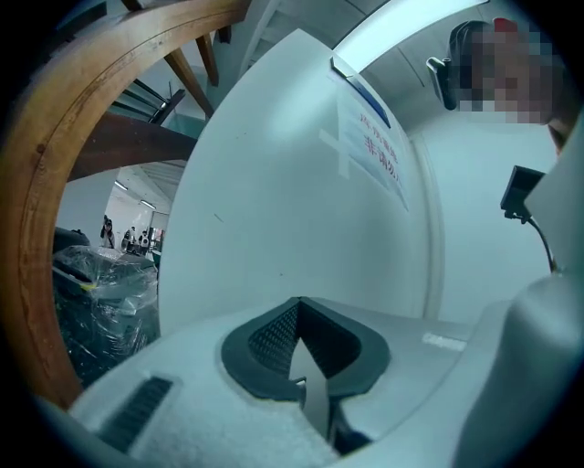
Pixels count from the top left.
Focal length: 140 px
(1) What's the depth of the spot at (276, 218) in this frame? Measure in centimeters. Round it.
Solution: Maybe 11 cm.
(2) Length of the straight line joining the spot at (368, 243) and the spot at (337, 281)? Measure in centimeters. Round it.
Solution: Around 8 cm.
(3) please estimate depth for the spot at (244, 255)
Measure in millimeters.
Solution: It's roughly 94 mm from the lens.
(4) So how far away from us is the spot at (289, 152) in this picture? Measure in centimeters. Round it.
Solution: Around 12 cm.
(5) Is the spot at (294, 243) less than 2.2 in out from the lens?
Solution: no
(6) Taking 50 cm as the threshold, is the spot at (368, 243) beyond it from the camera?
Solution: no
